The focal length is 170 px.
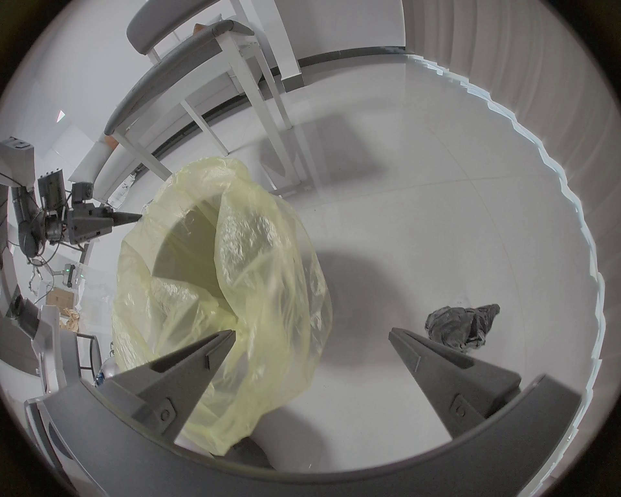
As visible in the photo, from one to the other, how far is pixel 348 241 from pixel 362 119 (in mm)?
535

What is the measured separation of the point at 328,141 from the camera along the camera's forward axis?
21.26 inches

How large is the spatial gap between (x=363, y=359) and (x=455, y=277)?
0.27 meters

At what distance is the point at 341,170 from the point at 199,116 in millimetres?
639

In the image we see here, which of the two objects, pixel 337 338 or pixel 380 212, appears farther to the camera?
pixel 380 212

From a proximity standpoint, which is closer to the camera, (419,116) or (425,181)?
(425,181)

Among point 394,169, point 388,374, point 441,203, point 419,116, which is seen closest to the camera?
point 388,374

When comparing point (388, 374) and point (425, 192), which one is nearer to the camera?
point (388, 374)

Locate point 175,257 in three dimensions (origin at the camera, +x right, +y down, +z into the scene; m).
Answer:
(-0.213, 0.013, 0.222)

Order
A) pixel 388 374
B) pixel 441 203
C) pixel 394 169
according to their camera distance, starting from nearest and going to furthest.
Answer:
pixel 388 374 < pixel 441 203 < pixel 394 169

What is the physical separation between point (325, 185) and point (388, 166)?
198 millimetres

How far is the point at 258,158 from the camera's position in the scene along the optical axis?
61.1 centimetres

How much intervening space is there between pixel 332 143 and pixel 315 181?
0.613ft

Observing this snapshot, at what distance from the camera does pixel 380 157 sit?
17.90 inches

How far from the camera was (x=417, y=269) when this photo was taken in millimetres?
323

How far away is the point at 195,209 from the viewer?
19.4 centimetres

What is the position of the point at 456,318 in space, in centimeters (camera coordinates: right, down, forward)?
(19.0, 9.0, 16.4)

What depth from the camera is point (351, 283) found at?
35.3 cm

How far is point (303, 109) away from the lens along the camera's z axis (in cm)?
68.8

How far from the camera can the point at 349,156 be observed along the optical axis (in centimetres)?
48.8

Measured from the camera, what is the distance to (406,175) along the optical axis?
40.9cm

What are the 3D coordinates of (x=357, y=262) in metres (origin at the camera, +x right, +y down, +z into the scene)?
(0.106, 0.029, 0.365)

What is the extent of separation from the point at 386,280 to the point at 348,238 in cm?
12.7
